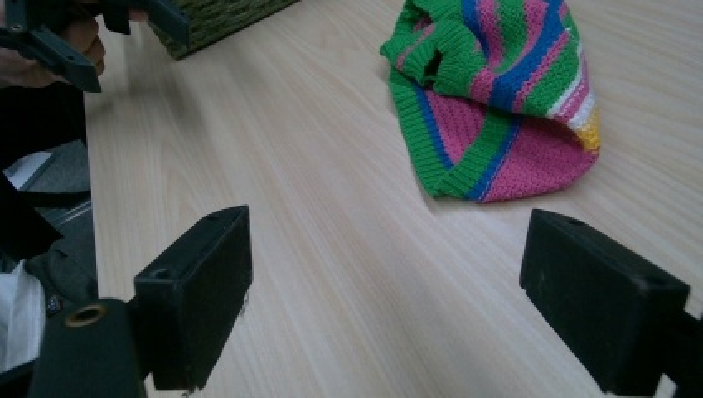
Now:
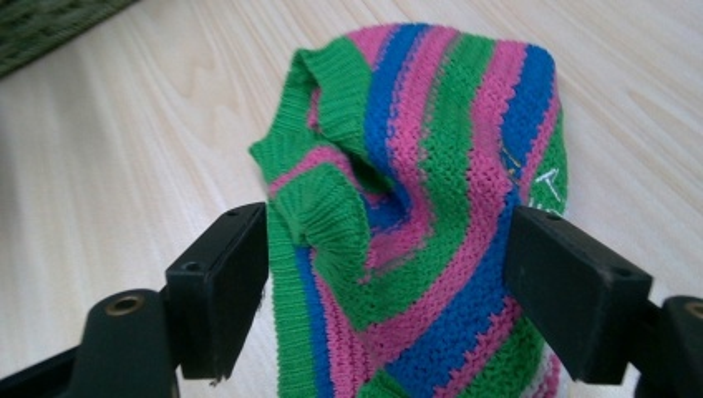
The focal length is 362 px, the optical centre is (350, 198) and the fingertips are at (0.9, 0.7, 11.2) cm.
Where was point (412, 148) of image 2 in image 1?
[491, 5]
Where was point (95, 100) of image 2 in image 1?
[255, 59]
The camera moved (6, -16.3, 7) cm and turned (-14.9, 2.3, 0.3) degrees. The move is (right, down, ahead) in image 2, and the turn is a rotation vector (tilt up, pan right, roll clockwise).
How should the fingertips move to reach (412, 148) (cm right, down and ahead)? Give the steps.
In image 1: (491, 5)
Lens distortion: small
With the camera's turn undone = (491, 5) rotated by (14.9, -2.3, -0.3) degrees = (500, -135)
Shift in y = -135 - 148 = -283 px
Pixels from centre = -135 - 198 = -333 px
Depth = (focal length * move down - pixels from centre * move ahead) / shift = (362 * (-16.3) - (-333) * 7) / (-283) = (-5900.6 - (-2331)) / (-283) = -3569.6 / (-283) = 12.6 cm
Right of the camera = (x - centre x) * depth / focal length = (412 - 350) * 12.6 / 362 = 2.2 cm
Down from the camera = (y - centre y) * depth / focal length = (148 - 198) * 12.6 / 362 = -1.7 cm
Offset = (right, down, depth) - fingertips = (2.2, -1.7, 12.6) - (0.9, 0.7, 11.2) = (1.3, -2.4, 1.4) cm
Would the fingertips close on that exact spot? no
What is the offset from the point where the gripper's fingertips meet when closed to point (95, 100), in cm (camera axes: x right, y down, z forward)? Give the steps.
In image 1: (255, 59)
Lens distortion: small
With the camera's turn undone = (255, 59) rotated by (14.9, -2.3, -0.3) degrees = (222, -66)
Shift in y = -66 - 100 = -166 px
Pixels from centre = -66 - 198 = -264 px
Depth = (focal length * move down - pixels from centre * move ahead) / shift = (362 * (-16.3) - (-264) * 7) / (-166) = (-5900.6 - (-1848)) / (-166) = -4052.6 / (-166) = 24.4 cm
Right of the camera ≈ -17.4 cm
Down from the camera ≈ -6.7 cm
Offset = (right, down, depth) - fingertips = (-17.4, -6.7, 24.4) - (0.9, 0.7, 11.2) = (-18.3, -7.4, 13.2) cm
Would the fingertips close on that exact spot? no
